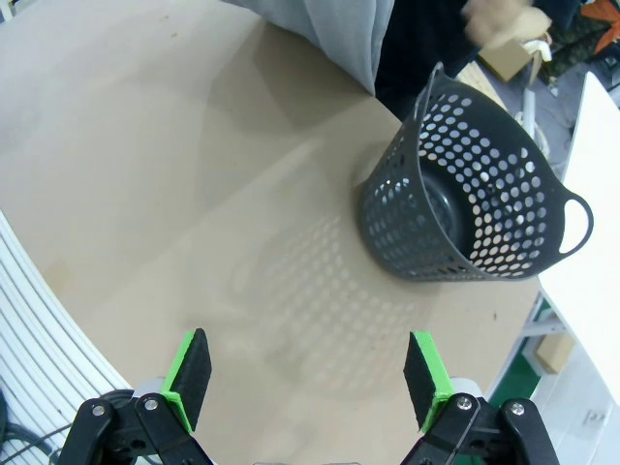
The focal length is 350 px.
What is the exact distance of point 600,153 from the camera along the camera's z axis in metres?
0.848

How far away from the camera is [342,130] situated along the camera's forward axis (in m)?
0.549

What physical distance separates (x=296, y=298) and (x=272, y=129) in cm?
25.6

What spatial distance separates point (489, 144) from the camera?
0.444 meters

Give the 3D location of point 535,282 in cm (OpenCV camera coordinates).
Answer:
(44.7, 8.2, 59.6)

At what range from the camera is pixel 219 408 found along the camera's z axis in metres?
0.401

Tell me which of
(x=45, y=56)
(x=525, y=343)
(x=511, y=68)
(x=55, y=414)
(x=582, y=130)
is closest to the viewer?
(x=55, y=414)

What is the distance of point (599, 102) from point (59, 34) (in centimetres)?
171.8

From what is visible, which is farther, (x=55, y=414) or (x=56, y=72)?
(x=56, y=72)

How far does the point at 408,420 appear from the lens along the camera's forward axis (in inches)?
18.15

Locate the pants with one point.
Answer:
(328,28)

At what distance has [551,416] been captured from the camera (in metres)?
1.223

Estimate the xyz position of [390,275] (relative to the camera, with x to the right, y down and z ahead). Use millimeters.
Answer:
(119, 51, 508)

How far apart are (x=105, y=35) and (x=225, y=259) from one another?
475 mm

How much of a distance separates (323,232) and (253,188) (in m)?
0.117

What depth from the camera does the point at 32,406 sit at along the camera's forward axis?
12.79 inches

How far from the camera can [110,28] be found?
486 millimetres

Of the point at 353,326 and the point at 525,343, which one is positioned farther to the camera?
the point at 525,343
